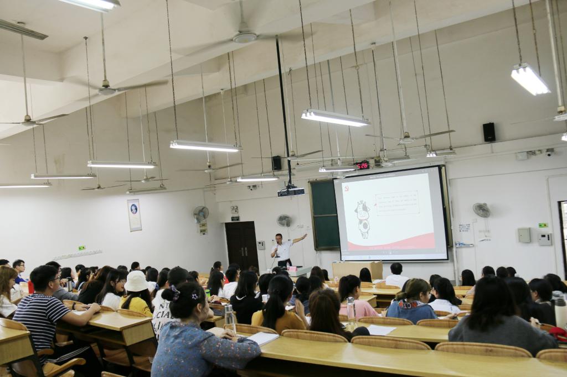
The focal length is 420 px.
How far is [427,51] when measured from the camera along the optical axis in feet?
31.3

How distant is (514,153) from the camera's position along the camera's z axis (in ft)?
28.2

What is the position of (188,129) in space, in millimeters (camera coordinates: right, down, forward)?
(-2973, -1864, 13055)

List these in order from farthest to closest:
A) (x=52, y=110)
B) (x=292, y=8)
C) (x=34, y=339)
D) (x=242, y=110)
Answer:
(x=242, y=110) → (x=52, y=110) → (x=292, y=8) → (x=34, y=339)

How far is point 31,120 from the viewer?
224 inches

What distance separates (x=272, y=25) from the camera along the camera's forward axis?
500cm

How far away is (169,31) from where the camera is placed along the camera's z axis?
582 centimetres

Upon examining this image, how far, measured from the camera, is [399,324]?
10.9ft

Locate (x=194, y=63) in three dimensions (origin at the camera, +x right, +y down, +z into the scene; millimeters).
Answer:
(-1323, -1847, 6168)

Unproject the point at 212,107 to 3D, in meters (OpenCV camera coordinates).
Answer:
(-2.28, -2.62, 13.49)

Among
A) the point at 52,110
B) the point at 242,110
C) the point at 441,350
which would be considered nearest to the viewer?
the point at 441,350

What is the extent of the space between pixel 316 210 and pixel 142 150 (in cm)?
520

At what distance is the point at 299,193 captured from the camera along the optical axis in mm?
8312

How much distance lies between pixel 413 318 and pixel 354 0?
349cm

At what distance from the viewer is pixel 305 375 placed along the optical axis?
2662mm

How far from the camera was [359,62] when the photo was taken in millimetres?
10383

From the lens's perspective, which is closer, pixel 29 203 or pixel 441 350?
pixel 441 350

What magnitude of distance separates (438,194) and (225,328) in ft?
24.6

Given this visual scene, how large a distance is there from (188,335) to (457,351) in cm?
150

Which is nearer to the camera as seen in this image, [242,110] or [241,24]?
[241,24]

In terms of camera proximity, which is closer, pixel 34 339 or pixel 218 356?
pixel 218 356

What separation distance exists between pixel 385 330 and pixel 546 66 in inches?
299

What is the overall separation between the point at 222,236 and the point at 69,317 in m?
10.2
